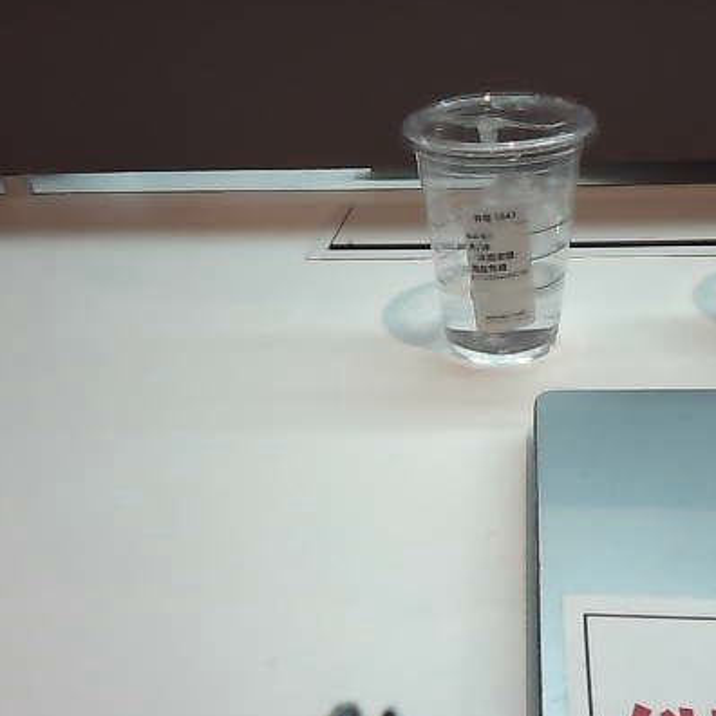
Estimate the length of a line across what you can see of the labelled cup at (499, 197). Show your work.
Real size ≈ 14.1 cm
Endpoints: (499, 93), (499, 364)
Apparent size = 364 − 93 = 271 px
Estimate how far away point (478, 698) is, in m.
0.267
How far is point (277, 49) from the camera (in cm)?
63.9
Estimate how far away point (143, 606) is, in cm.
31.1
